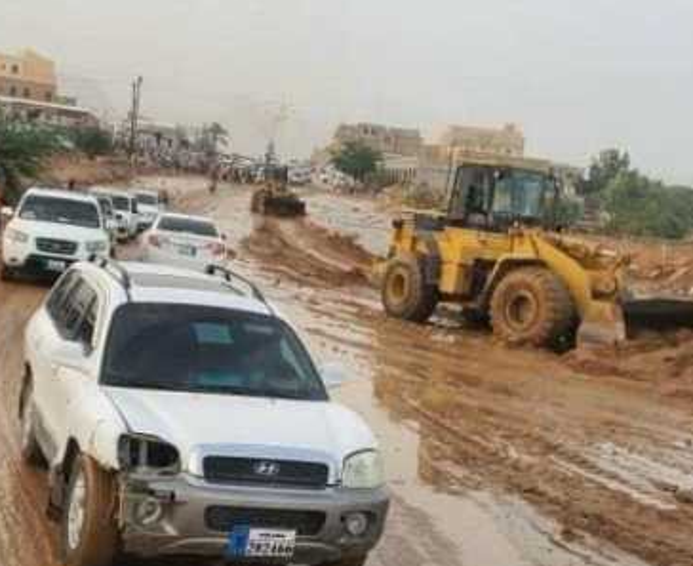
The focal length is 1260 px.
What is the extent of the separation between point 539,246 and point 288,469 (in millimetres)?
14531

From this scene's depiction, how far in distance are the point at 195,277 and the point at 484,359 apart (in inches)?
415

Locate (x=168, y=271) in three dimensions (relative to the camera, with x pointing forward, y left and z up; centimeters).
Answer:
(924, 130, 8)

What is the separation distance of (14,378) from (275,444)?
22.7ft

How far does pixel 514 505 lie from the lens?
989cm

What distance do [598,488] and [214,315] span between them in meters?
4.37

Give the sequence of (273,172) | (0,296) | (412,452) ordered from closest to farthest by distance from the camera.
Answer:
1. (412,452)
2. (0,296)
3. (273,172)

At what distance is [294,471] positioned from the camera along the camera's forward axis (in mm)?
6740

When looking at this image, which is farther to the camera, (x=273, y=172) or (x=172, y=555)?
(x=273, y=172)

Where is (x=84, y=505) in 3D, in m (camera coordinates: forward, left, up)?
(6.83, 1.41, -1.20)

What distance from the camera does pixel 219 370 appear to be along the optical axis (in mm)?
7647

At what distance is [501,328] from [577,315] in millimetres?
1299

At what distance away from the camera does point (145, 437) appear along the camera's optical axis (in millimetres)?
6629

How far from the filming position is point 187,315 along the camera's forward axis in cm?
795

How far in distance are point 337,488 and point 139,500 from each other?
1059 mm

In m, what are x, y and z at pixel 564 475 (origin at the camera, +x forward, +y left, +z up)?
(11.23, -1.93, -1.70)

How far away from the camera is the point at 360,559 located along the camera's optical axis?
7.11m

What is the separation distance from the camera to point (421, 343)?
20377 millimetres

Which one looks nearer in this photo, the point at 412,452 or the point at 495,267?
the point at 412,452

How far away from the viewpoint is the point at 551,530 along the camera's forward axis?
9.21 m

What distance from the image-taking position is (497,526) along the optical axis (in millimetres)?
9165

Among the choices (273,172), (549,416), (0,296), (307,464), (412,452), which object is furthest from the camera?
(273,172)

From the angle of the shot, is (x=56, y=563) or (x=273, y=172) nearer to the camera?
(x=56, y=563)
